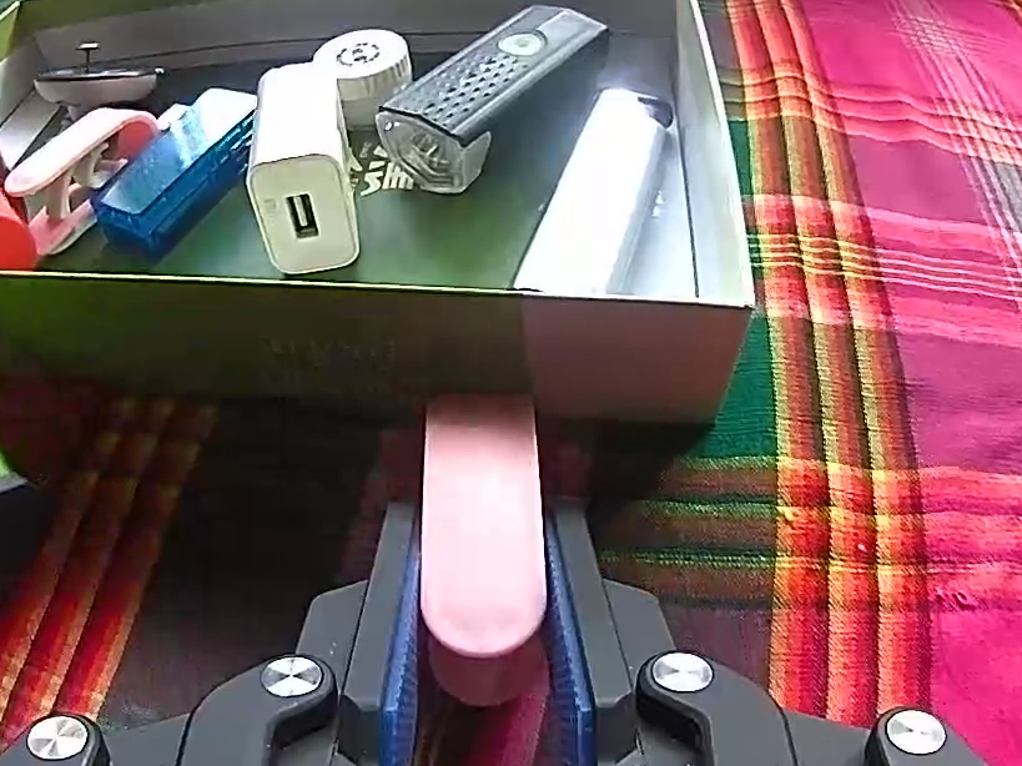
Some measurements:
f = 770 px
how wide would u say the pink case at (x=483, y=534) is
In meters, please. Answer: 0.017 m.
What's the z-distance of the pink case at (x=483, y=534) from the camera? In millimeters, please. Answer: 106 mm.
